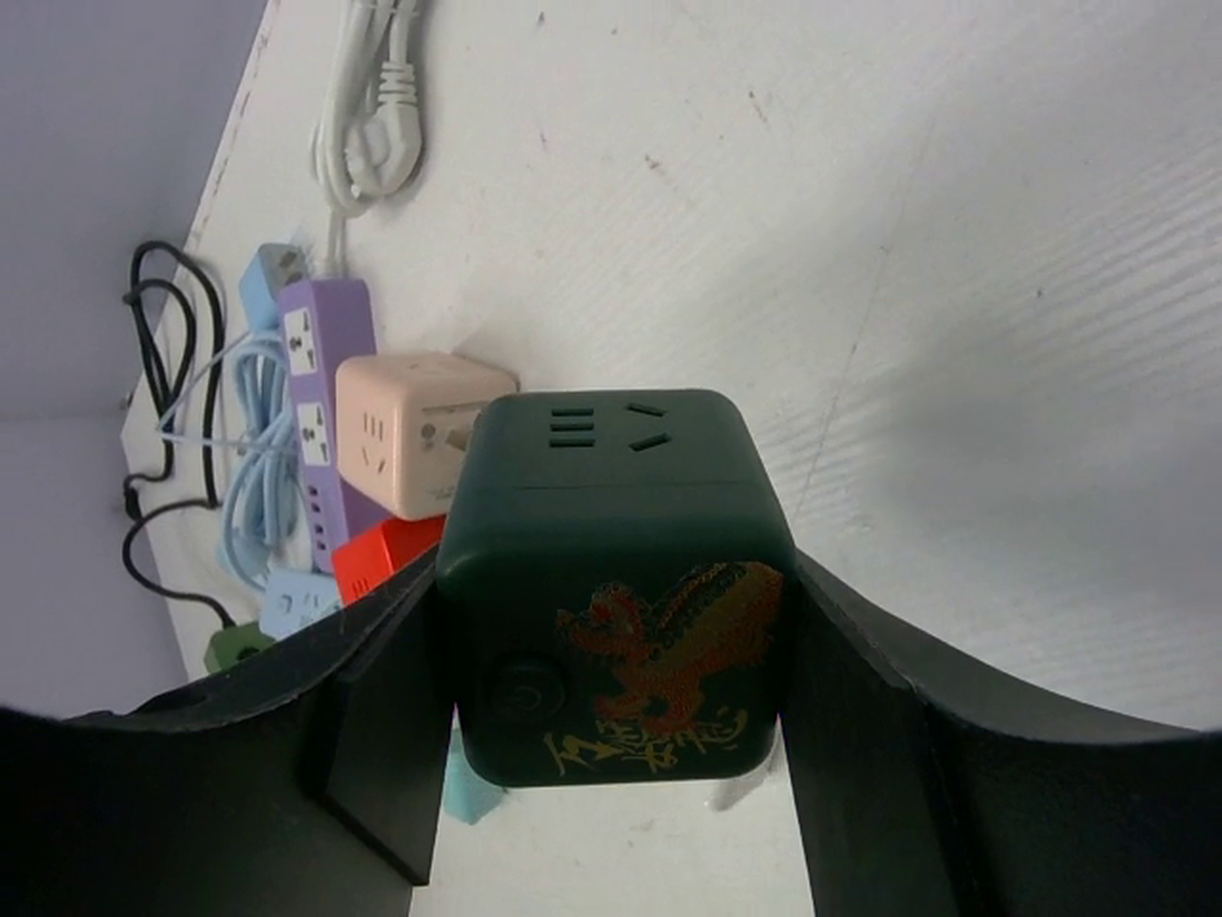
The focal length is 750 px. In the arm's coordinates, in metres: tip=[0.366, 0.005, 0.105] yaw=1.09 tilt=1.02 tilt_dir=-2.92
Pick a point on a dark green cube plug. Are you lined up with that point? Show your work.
Dark green cube plug: at (611, 516)
Spot straight below the gripper: (864, 494)
Offset right in the picture ≈ 0.026 m (measured parallel to the ground, though from here the point appears left of the landing spot)
Offset up in the picture ≈ 0.018 m (measured parallel to the ground, though from here the point appears below the landing spot)
Picture right, in the arm's axes = (cos(yaw), sin(yaw)) = (cos(1.09), sin(1.09)) = (0.462, 0.887)
Picture up, in the arm's axes = (-sin(yaw), cos(yaw)) = (-0.887, 0.462)
Move = offset right × picture right + offset up × picture up = 0.026 × (0.462, 0.887) + 0.018 × (-0.887, 0.462) = (-0.004, 0.031) m
Goal = tip + move = (0.366, 0.005) + (-0.004, 0.031) = (0.362, 0.036) m
Length of the move = √((-0.004)² + 0.031²) = 0.031 m
Lined up (within 0.02 m)? 0.031 ≥ 0.02, so no
